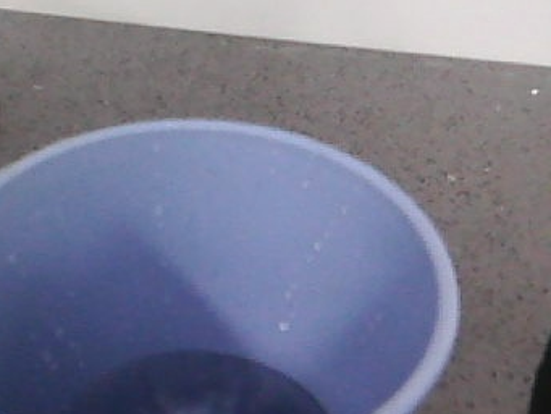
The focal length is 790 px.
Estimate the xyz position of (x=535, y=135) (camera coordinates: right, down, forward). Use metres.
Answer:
(0.121, -0.034, 0.377)

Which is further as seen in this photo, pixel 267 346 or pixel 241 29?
pixel 241 29

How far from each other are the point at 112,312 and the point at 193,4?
285 mm

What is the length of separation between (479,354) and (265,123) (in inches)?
5.82

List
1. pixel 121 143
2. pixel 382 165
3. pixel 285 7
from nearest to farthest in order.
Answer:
pixel 121 143, pixel 382 165, pixel 285 7

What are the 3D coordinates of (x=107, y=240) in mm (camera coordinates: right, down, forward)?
(-34, 7, 160)

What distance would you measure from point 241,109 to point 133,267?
215 mm

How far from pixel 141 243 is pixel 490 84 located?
0.289m

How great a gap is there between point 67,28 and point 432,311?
1.127 feet

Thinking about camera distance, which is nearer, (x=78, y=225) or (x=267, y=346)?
(x=78, y=225)

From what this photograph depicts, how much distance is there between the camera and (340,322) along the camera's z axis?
0.527 ft

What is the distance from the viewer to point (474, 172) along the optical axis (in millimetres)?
349

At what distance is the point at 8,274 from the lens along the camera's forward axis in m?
0.143

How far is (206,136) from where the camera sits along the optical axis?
6.23 inches

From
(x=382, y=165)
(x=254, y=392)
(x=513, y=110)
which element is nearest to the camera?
(x=254, y=392)

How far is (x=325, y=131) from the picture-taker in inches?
14.28

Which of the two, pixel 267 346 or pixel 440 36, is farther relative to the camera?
pixel 440 36

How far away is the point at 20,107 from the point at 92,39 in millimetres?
73

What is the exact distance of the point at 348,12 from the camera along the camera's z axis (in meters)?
0.417

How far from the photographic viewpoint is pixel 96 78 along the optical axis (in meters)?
0.383

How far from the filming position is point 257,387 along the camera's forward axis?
177 millimetres

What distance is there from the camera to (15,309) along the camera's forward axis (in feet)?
0.482

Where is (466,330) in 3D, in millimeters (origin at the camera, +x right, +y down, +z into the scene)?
(64, 42, 275)
